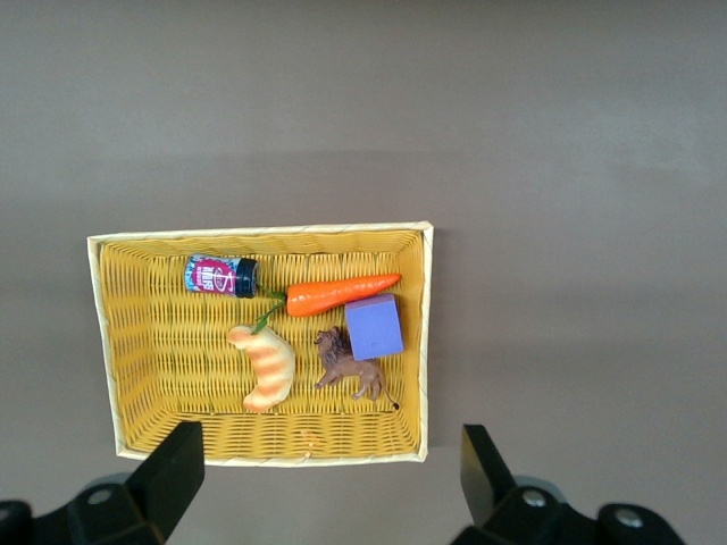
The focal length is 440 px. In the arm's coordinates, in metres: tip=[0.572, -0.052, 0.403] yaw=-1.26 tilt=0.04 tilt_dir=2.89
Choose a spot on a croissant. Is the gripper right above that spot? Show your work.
Croissant: at (270, 354)
Where the gripper would land: (361, 275)
Offset right in the image: about -0.112 m
Offset up in the image: about -0.095 m
Image right, in the arm's axes = (cos(yaw), sin(yaw)) = (cos(-1.26), sin(-1.26)) = (0.306, -0.952)
Image up, in the arm's axes = (-sin(yaw), cos(yaw)) = (0.952, 0.306)
Move = offset right * image right + offset up * image up = -0.112 * (0.306, -0.952) + (-0.095) * (0.952, 0.306) = (-0.125, 0.078) m
Goal = tip + move = (0.572, -0.052) + (-0.125, 0.078) = (0.447, 0.026) m
Length of the move = sqrt((-0.125)^2 + 0.078^2) = 0.147 m
Lined up (within 0.02 m)? 0.147 >= 0.02, so no
